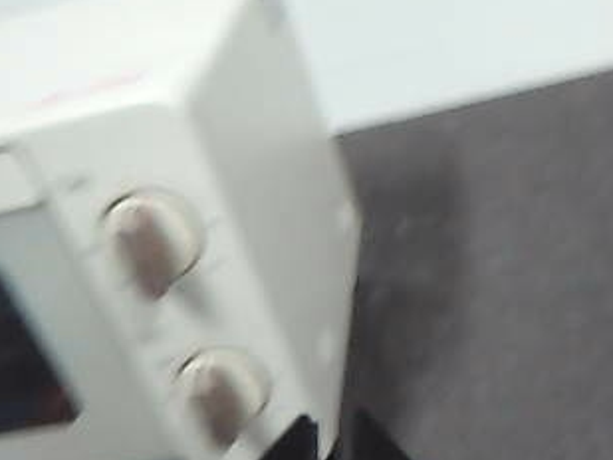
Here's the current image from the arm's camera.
distance from camera to pixel [250, 316]? Give it in mm. Digits only.
341

distance from camera to pixel [604, 68]? Give it in mm. Digits only.
719

distance from camera to pixel [596, 96]? Give it in mm. Digits only.
679

